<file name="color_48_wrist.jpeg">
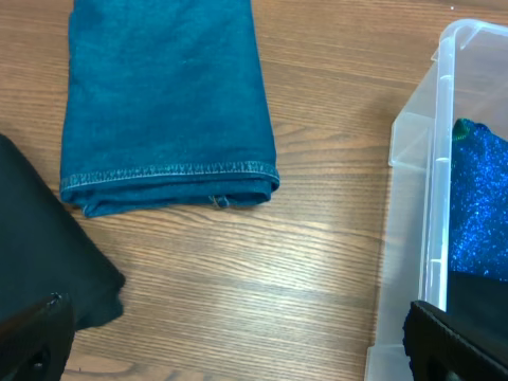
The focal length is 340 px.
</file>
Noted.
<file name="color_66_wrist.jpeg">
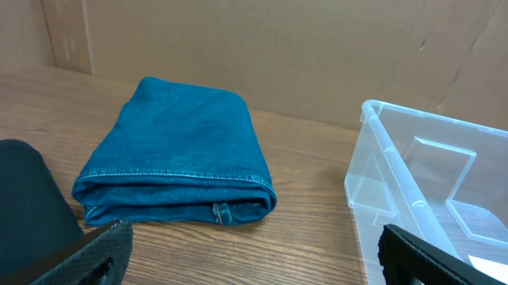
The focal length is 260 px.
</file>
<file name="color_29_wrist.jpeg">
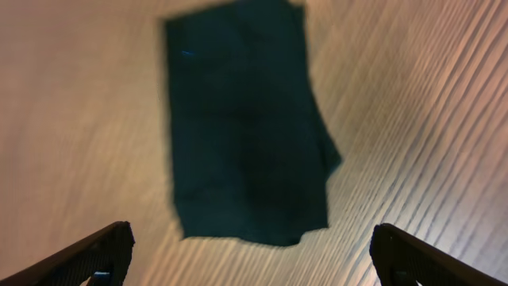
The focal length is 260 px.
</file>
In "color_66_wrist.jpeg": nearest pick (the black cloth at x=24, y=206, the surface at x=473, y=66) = black cloth at x=24, y=206
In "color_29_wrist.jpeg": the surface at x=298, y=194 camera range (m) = 0.232
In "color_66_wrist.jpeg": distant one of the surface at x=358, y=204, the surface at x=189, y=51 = surface at x=189, y=51
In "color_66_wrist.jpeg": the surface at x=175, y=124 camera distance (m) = 0.398
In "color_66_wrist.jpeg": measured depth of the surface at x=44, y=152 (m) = 0.357
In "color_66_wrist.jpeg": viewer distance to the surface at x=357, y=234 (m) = 0.333
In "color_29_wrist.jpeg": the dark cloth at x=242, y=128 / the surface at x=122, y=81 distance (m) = 0.133
